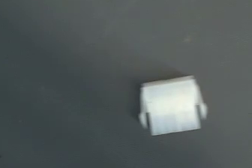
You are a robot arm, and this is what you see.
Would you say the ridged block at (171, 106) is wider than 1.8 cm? yes
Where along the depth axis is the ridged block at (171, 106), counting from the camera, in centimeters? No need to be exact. 20 cm
